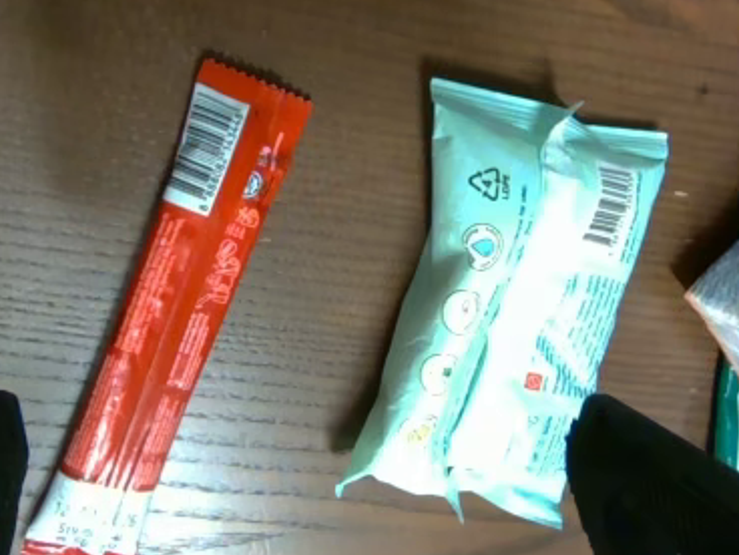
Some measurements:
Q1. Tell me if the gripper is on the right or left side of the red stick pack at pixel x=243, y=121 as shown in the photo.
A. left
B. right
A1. B.

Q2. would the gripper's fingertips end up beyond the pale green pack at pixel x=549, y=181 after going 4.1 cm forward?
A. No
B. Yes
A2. A.

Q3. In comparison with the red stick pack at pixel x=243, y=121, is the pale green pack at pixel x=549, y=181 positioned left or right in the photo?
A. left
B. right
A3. B.

